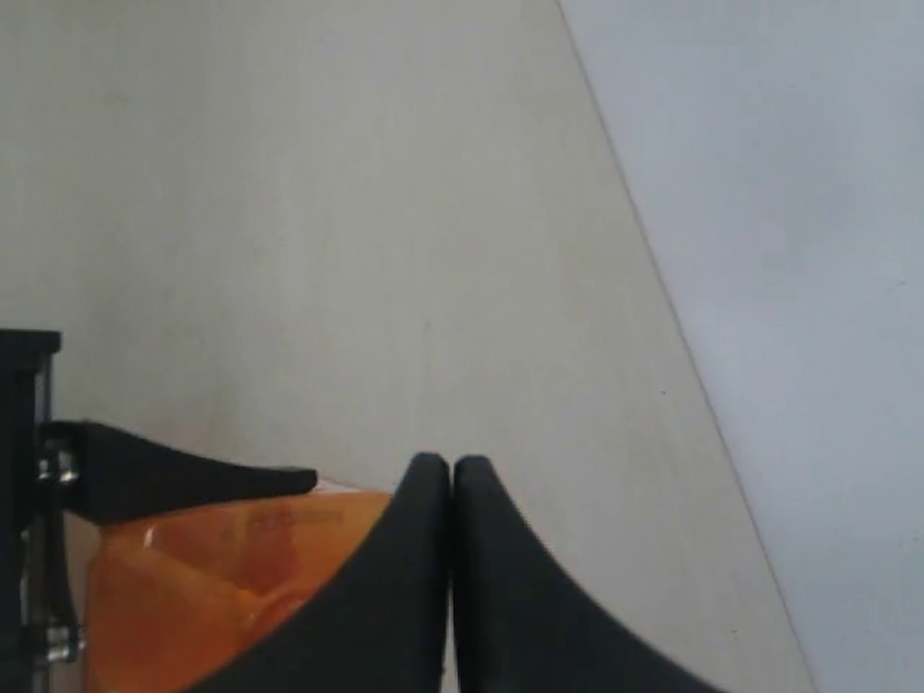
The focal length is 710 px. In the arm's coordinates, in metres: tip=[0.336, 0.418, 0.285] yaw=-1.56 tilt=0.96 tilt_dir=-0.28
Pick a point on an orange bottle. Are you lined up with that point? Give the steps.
Orange bottle: pixel (230, 578)
Spot straight below the gripper: (234, 651)
Gap right in the image ≈ -0.027 m
Gap up in the image ≈ -0.003 m
Image right, in the arm's axes = (cos(yaw), sin(yaw)) = (cos(-1.56), sin(-1.56)) = (0.011, -1.000)
Image up, in the arm's axes = (-sin(yaw), cos(yaw)) = (1.000, 0.011)
Move = gap right × image right + gap up × image up = -0.027 × (0.011, -1.000) + (-0.003) × (1.000, 0.011) = (-0.003, 0.027) m
Target = tip + move = (0.336, 0.418) + (-0.003, 0.027) = (0.333, 0.445) m
Length of the move = √((-0.003)² + 0.027²) = 0.027 m
Lined up (within 0.02 m)? 0.027 ≥ 0.02, so no
